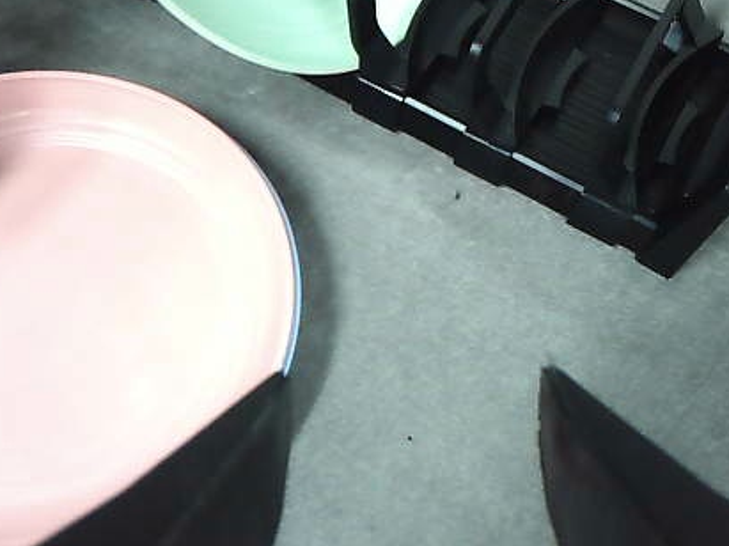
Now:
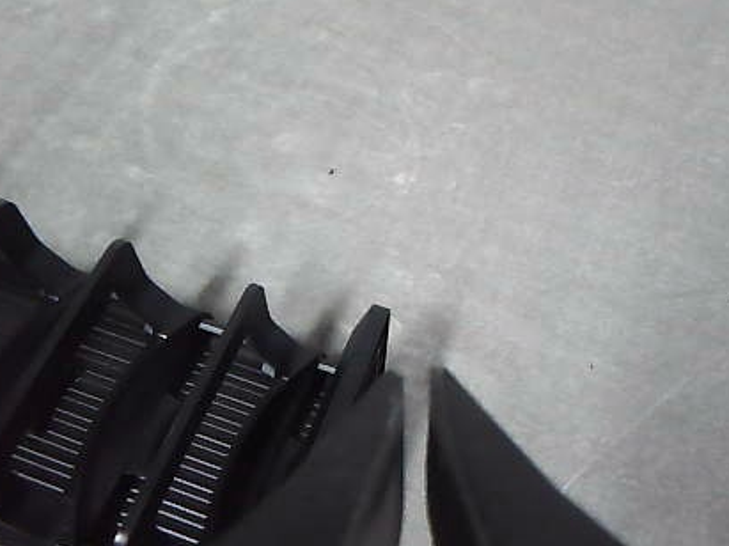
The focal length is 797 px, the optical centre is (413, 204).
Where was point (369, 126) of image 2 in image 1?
out of view
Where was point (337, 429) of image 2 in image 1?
on the gripper
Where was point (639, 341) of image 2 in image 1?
out of view
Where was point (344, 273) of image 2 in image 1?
out of view
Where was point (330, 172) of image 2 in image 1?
out of view
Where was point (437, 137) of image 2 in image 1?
out of view
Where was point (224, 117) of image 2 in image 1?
out of view
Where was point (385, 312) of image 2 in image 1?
out of view
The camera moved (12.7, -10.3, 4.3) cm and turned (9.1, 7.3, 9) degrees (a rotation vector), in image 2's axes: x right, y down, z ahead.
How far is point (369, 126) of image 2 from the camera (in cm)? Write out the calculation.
Match in image 1: out of view, so can't triangulate
Estimated depth ≈ 46.3 cm
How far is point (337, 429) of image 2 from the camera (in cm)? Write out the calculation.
Match in image 1: it moves with the camera, so can't triangulate
Estimated depth ≈ 10.0 cm
